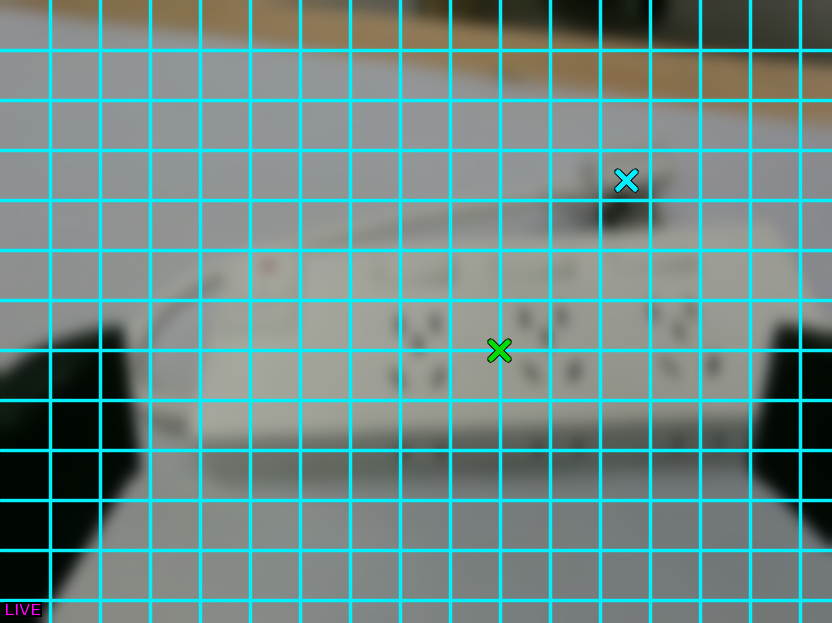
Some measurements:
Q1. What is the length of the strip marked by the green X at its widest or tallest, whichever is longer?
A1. approx. 0.253 m

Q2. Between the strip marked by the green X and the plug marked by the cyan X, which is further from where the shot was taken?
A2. the plug

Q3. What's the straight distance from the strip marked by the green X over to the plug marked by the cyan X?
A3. approx. 0.097 m

